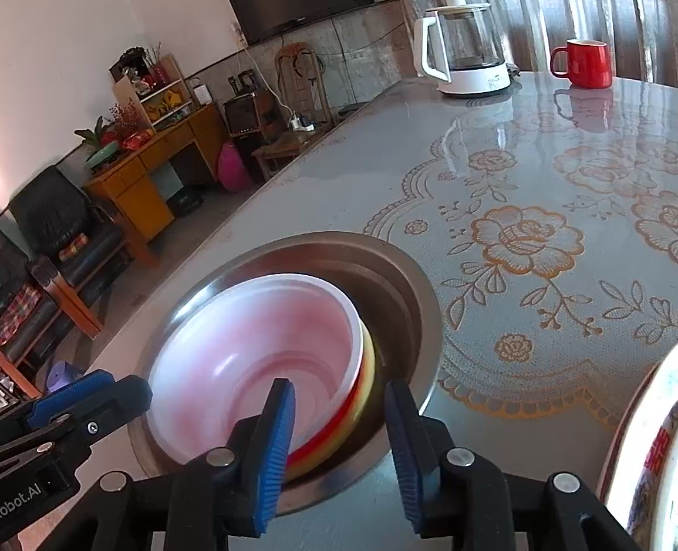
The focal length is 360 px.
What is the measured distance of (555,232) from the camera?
24.0 centimetres

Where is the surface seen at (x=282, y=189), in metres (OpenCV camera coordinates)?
(-0.071, -0.109, 0.448)

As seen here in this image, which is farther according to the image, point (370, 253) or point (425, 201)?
point (425, 201)

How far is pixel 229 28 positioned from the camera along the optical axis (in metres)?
2.058

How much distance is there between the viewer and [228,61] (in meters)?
2.279

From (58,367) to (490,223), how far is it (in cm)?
231.1

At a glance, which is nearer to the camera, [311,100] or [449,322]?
[449,322]

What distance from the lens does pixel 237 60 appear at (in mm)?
2226

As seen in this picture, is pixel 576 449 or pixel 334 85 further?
pixel 334 85

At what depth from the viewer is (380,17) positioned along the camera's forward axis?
161.1 centimetres

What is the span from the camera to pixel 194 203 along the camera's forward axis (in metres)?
2.776

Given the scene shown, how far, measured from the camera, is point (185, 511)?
2.16 inches

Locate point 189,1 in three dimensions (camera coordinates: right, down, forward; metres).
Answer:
(-1.120, -2.103, 1.983)

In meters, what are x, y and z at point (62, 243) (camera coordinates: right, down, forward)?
(-1.973, -0.259, 2.025)

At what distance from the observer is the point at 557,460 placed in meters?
0.129

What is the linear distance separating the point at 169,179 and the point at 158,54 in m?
1.183

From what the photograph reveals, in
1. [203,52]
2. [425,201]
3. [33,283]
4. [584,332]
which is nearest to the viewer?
[584,332]

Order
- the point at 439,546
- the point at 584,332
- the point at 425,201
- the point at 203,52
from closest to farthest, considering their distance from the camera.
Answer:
1. the point at 439,546
2. the point at 584,332
3. the point at 425,201
4. the point at 203,52

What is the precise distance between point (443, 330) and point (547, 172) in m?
0.258

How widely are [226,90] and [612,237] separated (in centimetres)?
288.5

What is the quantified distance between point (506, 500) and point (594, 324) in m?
0.168

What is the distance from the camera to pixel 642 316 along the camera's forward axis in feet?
0.530

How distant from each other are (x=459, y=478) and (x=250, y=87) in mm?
2755
